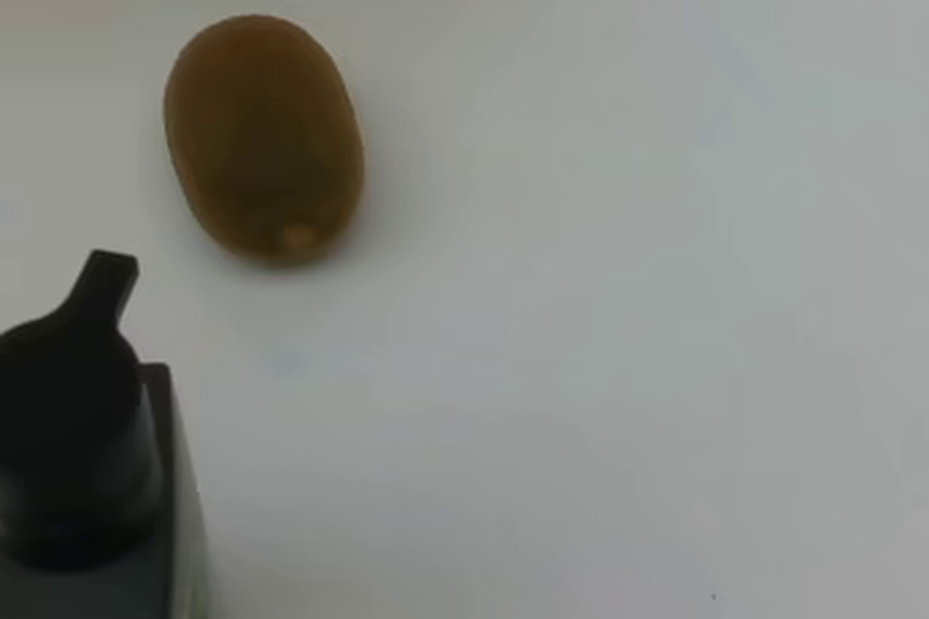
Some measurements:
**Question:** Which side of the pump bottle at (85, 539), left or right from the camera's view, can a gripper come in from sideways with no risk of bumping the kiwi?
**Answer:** left

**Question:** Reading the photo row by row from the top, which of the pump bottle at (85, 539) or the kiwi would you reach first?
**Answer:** the kiwi

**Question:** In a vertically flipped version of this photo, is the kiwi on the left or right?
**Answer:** left

